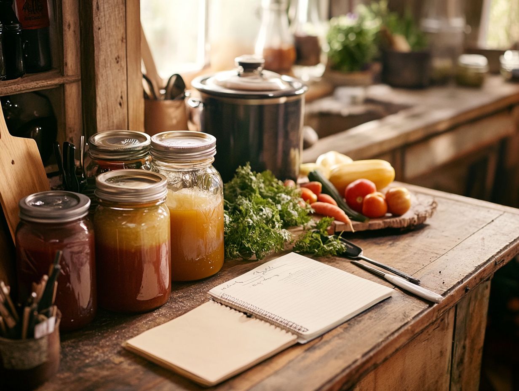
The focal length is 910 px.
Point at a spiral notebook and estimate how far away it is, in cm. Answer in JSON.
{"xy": [256, 317], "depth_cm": 103.5}
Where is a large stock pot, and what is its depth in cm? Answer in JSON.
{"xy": [253, 118], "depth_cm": 129.3}
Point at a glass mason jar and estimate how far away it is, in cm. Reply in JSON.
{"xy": [192, 202], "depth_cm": 109.3}
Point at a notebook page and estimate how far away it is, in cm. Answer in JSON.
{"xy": [300, 295], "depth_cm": 107.7}
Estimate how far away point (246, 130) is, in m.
1.300
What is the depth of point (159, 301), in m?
1.051
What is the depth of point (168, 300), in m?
1.078
